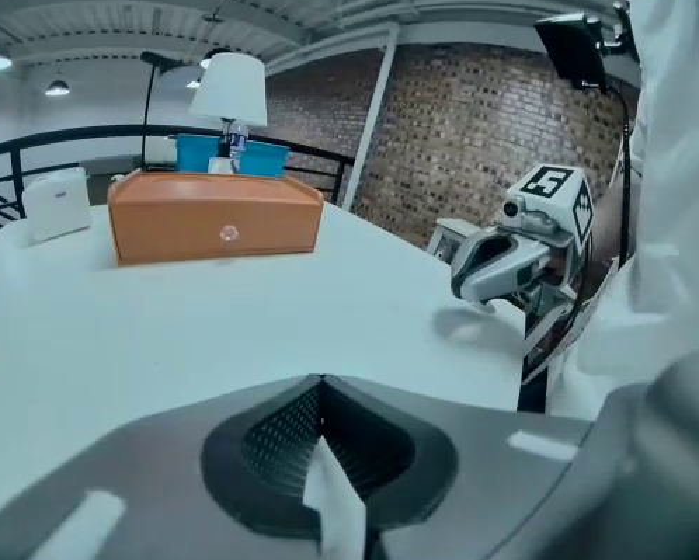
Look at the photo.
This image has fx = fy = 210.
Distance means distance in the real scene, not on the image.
I'm wondering how far the point at (x=497, y=372) is from the point at (x=265, y=219). 31.6 cm
Give the depth of the point at (x=153, y=191) relative to the camera. 15.5 cm
Point to any box. (x=218, y=218)
